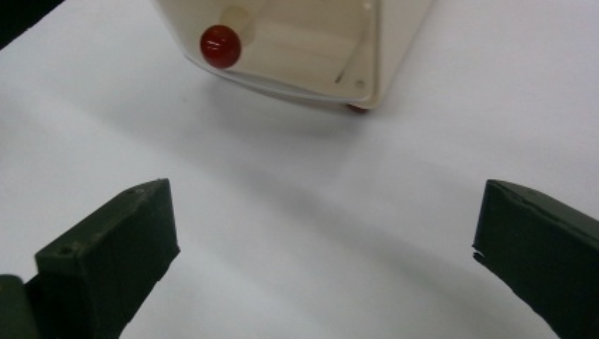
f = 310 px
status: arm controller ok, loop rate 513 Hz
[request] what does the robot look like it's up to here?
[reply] It seems to be positioning its open gripper near the object at the top, though the exact task isn't clear.
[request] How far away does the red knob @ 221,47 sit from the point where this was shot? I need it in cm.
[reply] 12.9cm
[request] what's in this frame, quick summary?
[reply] An open dark gripper over a white surface, with part of an off-white plastic container and a round red knob-like ball at the top.
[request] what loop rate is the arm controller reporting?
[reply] 513 Hz
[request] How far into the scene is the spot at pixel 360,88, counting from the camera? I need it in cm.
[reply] 15.5cm
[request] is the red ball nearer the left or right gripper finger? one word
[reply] Left
